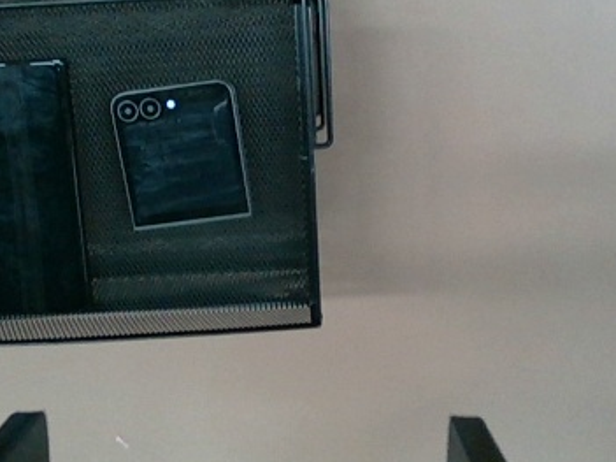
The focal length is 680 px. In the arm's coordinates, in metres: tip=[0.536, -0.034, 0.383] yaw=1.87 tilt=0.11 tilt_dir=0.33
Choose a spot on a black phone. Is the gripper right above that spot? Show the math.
Black phone: pixel (7, 108)
Spot straight below the gripper: (278, 152)
Gap right in the picture ≈ -0.153 m
Gap up in the picture ≈ 0.053 m
Picture right, in the arm's axes = (cos(yaw), sin(yaw)) = (cos(1.87), sin(1.87)) = (-0.295, 0.956)
Picture up, in the arm's axes = (-sin(yaw), cos(yaw)) = (-0.956, -0.295)
Move = gap right · picture right + gap up · picture up = -0.153 · (-0.295, 0.956) + 0.053 · (-0.956, -0.295) = (-0.006, -0.162) m
Target = tip + move = (0.536, -0.034) + (-0.006, -0.162) = (0.530, -0.196) m
Length of the move = √((-0.006)² + (-0.162)²) = 0.162 m
Lined up (within 0.02 m)? 0.162 ≥ 0.02, so no
